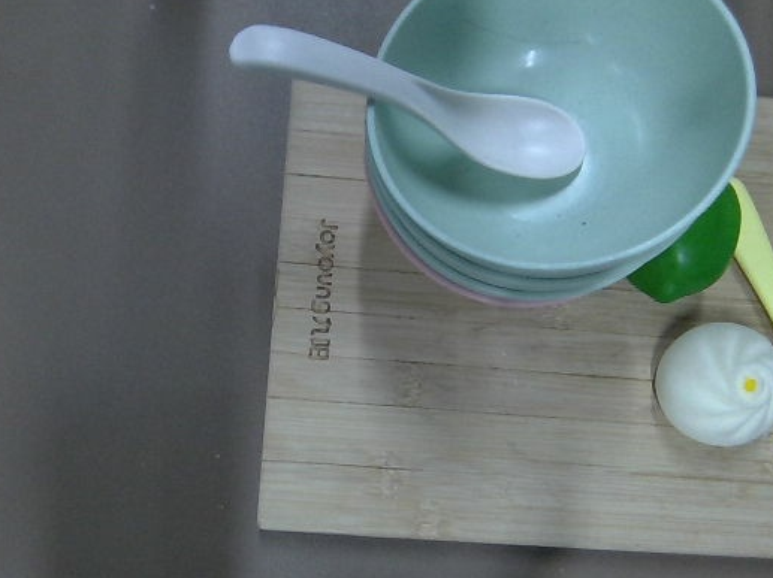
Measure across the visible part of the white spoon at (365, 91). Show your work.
Actual span ≈ 15.0 cm
Edges: (230, 53), (583, 153)
Span in pixels = √((583 − 230)² + (153 − 53)²) = 367 px
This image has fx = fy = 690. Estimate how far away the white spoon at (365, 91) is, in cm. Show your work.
Distance from the camera = focal length × actual span ÷ span in pixels = 690 × 15.0 ÷ 367 = 28.2 cm
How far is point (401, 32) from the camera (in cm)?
26.8
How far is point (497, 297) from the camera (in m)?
0.280
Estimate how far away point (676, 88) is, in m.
0.272
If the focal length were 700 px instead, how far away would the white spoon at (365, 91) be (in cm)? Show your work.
Distance from the camera = focal length × actual span ÷ span in pixels = 700 × 15.0 ÷ 367 = 28.6 cm
